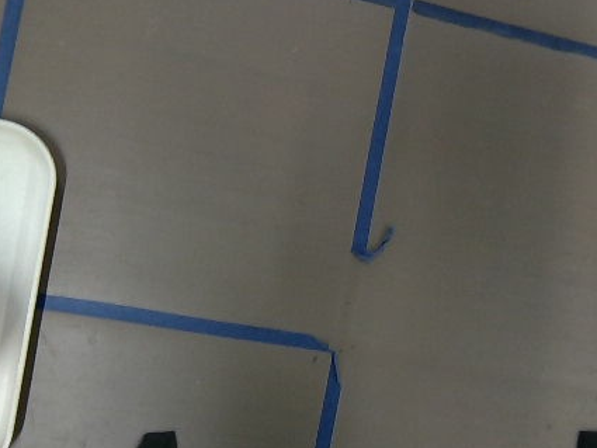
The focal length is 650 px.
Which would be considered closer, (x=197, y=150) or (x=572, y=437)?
(x=197, y=150)

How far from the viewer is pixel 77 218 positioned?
0.413 metres

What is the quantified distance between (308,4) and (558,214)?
0.228m

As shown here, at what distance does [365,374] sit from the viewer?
0.440 meters

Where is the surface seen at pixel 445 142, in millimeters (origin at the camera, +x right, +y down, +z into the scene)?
(102, -56, 444)

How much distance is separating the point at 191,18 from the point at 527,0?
23.3 centimetres

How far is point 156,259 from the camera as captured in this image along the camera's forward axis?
42.0 cm

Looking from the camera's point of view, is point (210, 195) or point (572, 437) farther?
point (572, 437)

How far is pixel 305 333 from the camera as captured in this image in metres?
0.434

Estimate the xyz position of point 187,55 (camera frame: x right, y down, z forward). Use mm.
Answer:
(-71, -108, 420)

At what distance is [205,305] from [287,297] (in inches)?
2.08

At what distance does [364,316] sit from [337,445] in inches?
3.47

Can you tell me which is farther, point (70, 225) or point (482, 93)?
point (482, 93)

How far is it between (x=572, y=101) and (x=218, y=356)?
11.96 inches

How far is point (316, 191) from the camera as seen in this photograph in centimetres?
43.3

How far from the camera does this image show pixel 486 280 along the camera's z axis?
450mm

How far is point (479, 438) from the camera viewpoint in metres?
0.452

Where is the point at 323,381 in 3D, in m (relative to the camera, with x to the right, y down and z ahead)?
(0.017, 0.105, 0.436)

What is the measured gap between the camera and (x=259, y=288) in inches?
16.89

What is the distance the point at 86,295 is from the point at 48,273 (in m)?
0.027

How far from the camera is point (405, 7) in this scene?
17.24 inches
